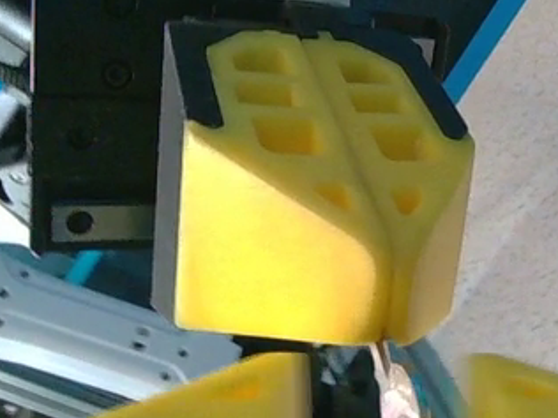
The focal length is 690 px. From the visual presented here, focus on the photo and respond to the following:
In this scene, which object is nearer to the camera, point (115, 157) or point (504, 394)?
point (504, 394)

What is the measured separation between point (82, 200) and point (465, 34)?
70.6 centimetres

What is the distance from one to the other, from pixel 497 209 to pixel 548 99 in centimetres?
10.9

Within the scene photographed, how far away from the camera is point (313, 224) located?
95mm

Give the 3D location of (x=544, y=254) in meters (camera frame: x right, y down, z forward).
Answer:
(0.196, 0.035, 0.496)

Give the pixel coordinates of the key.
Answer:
(385, 380)

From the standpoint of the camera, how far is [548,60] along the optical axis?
60.5cm

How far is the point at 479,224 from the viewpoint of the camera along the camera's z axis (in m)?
0.59

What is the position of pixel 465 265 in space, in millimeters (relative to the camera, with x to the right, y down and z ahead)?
(158, 48, 580)

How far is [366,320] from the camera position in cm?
9.5

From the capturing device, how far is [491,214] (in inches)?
22.77

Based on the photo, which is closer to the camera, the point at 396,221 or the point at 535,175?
the point at 396,221

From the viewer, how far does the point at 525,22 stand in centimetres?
67.4

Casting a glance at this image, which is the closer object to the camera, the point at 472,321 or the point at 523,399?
the point at 523,399

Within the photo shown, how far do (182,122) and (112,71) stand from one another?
0.05 meters

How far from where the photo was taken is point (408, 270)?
0.305 feet

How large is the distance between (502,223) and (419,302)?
19.27 inches

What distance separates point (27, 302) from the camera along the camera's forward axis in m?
0.47
